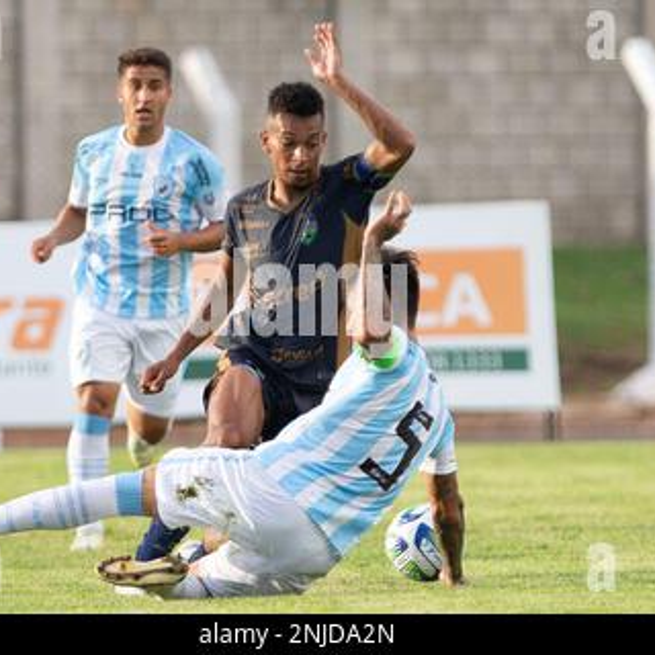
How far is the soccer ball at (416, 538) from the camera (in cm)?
993.8
